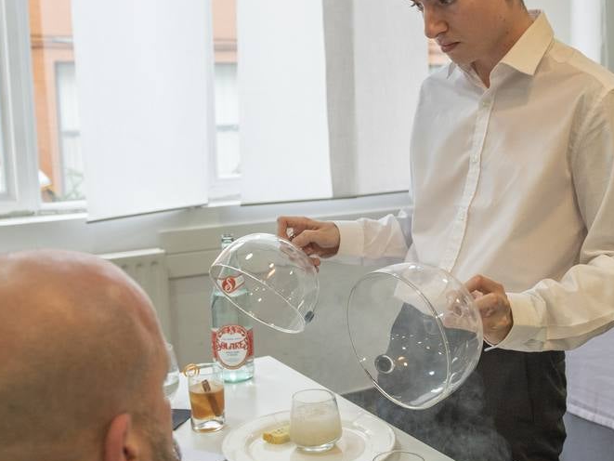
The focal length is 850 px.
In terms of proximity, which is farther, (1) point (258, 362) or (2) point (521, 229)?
(1) point (258, 362)

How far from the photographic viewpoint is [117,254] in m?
2.96

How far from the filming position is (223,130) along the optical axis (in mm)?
3294

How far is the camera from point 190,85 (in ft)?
9.63

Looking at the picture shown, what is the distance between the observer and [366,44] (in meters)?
3.28

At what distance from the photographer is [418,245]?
1.85m

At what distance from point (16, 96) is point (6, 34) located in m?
0.20

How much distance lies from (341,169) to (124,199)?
0.85 metres

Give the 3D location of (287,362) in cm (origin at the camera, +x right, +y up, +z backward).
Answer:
(-7, -50, -329)

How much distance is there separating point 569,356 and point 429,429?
1077mm

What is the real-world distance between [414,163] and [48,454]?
53.7 inches

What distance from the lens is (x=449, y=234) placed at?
1756mm

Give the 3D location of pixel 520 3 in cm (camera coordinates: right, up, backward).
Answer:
(42, 45, -164)

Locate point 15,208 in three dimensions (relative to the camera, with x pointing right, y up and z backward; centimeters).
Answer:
(-100, 8, -300)

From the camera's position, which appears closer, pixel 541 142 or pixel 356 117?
pixel 541 142

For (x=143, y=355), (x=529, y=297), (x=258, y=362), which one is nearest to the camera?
(x=143, y=355)

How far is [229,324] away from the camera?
197 cm

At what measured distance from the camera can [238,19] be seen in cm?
308

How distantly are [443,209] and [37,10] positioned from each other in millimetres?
1768

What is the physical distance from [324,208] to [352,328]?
217 cm

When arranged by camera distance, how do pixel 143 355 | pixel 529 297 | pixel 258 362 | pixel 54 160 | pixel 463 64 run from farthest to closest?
pixel 54 160 → pixel 258 362 → pixel 463 64 → pixel 529 297 → pixel 143 355

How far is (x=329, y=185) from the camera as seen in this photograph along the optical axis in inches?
128

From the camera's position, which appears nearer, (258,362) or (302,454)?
(302,454)
